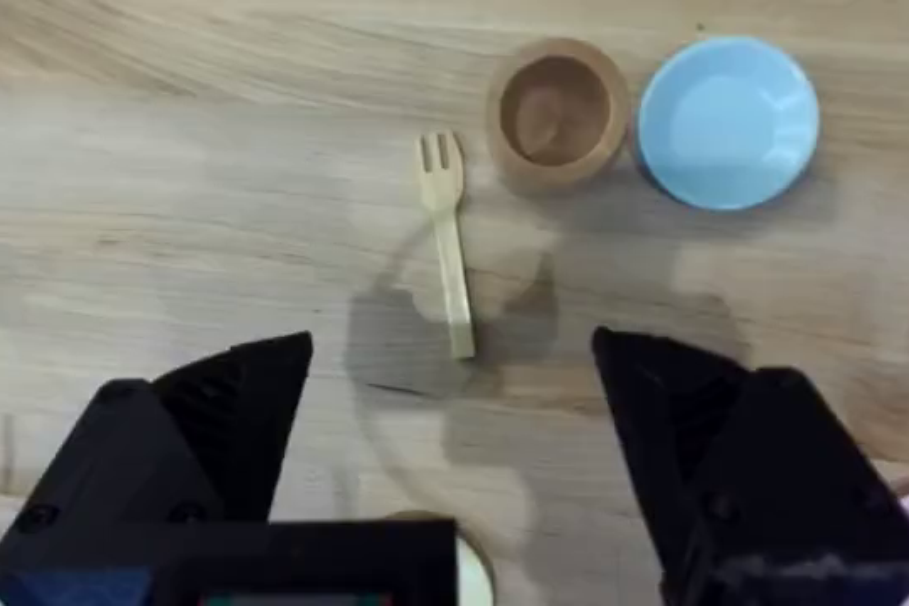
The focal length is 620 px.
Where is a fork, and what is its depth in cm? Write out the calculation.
Location: (446, 241)
Opposite edges: (437, 132), (463, 359)
Apparent size = √((463 - 437)² + (359 - 132)²) = 228 px
Real size ≈ 11.4 cm
Distance = focal length × real size / apparent size = 620 × 11.4 / 228 = 31.0 cm
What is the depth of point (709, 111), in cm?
28.8
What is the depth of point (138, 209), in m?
0.33
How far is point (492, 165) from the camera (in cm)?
30.4
